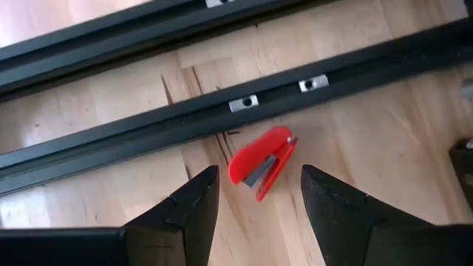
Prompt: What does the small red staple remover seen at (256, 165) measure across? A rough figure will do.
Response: roughly 2cm

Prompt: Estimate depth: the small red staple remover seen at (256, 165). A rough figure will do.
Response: roughly 12cm

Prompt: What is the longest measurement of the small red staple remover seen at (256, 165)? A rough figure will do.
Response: roughly 4cm

